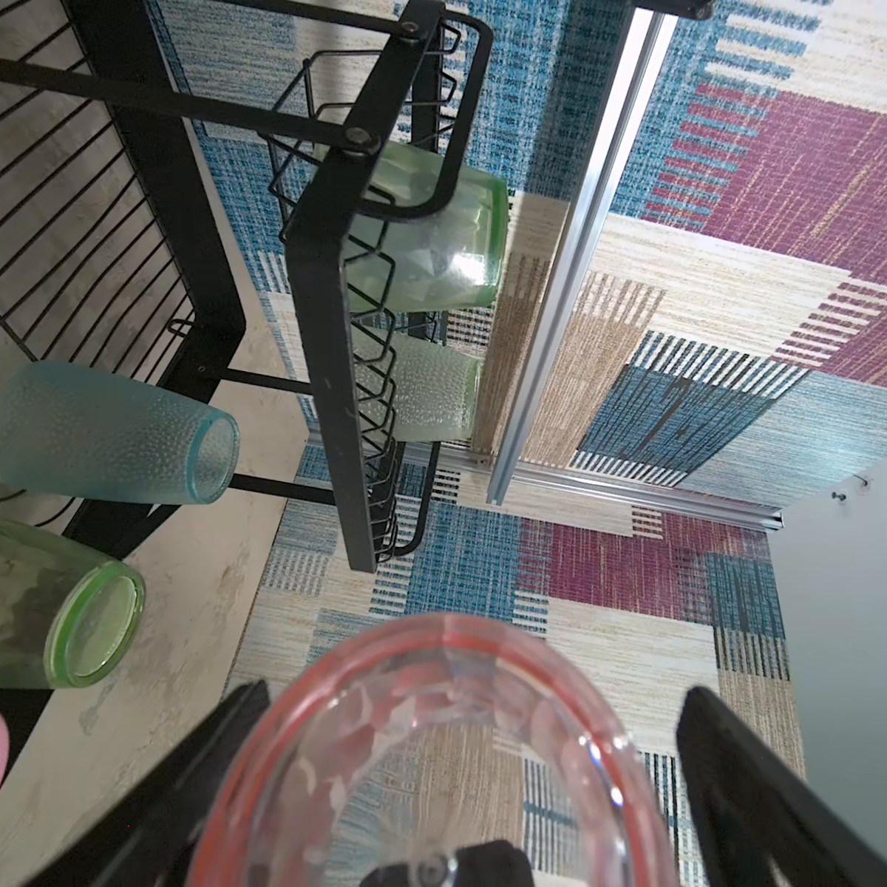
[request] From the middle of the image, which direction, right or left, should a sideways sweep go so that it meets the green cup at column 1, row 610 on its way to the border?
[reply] left
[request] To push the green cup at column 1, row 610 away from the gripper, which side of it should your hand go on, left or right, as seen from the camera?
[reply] right
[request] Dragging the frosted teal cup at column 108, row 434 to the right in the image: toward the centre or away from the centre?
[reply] toward the centre
